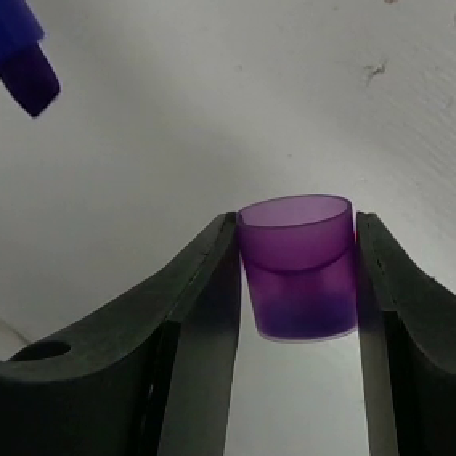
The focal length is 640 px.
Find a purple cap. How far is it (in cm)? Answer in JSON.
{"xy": [296, 238], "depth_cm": 13.2}
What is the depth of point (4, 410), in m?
0.04
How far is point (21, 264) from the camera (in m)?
0.27
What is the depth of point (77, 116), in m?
0.25
